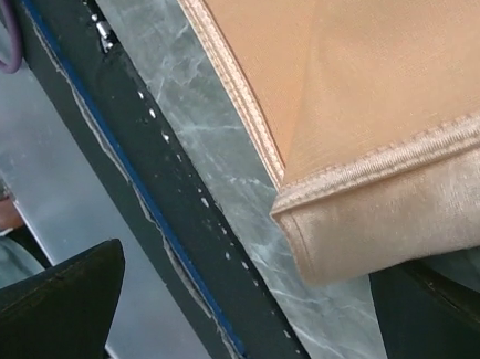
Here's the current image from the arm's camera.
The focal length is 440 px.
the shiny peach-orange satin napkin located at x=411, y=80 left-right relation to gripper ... right
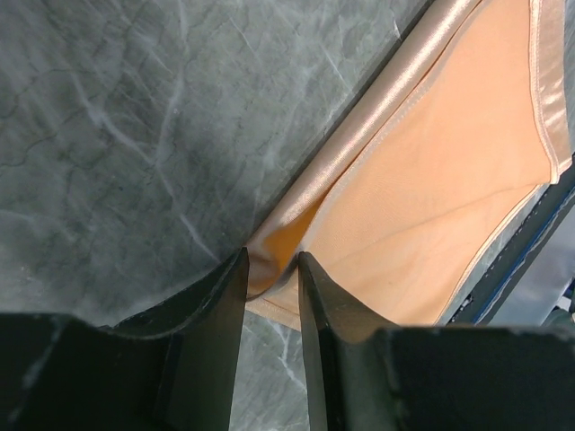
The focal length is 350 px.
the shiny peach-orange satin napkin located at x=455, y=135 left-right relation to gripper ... right
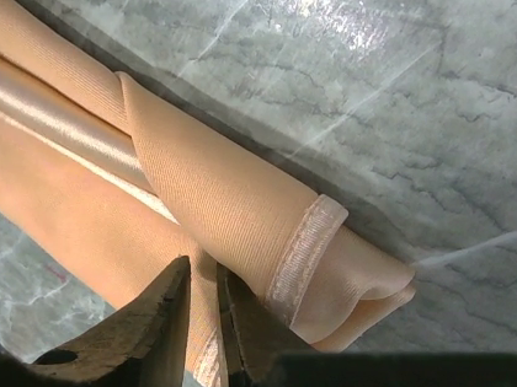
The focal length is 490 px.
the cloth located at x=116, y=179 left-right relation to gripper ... left
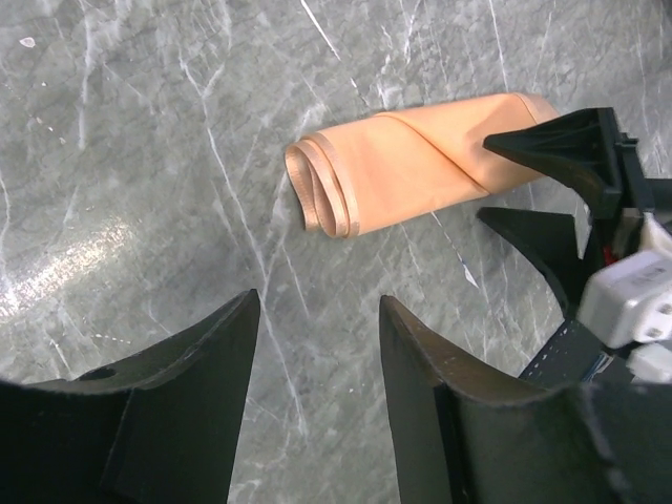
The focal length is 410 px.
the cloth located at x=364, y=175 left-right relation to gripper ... right
